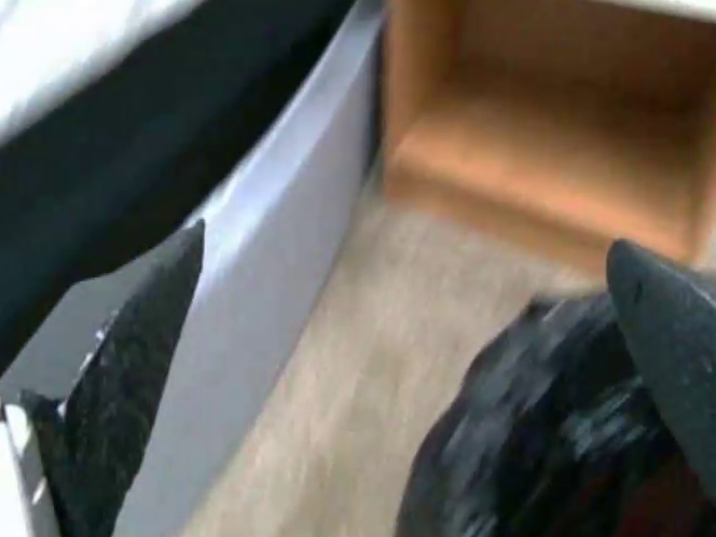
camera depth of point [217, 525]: 490 mm
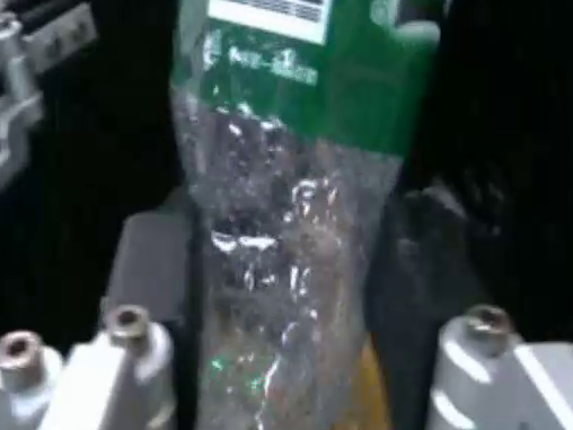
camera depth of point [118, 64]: 232 mm
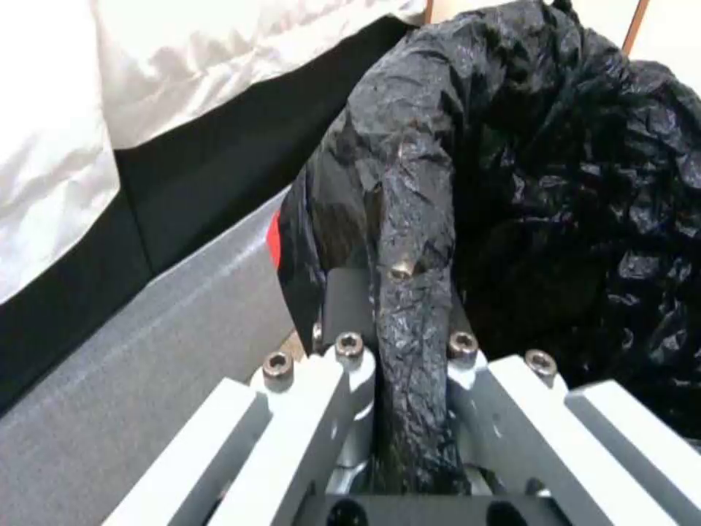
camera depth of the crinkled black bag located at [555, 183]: 177 mm
